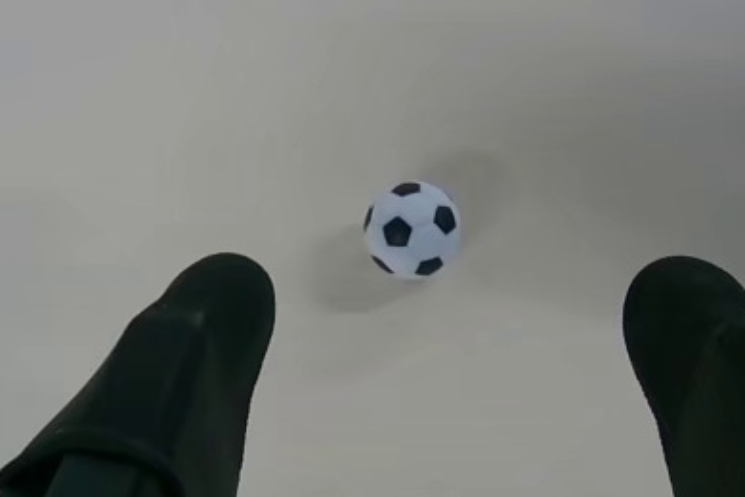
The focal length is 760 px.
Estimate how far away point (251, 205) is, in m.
0.211
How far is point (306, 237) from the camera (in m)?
0.205
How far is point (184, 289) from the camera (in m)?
0.091
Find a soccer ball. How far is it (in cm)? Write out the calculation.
Pixel: (413, 234)
Edge pixels: (412, 182), (412, 278)
Size in the image = 278 − 182 = 96 px
Physical size ≈ 2.4 cm
Depth = focal length × physical size ÷ size in the image = 760 × 2.4 ÷ 96 = 19.0 cm
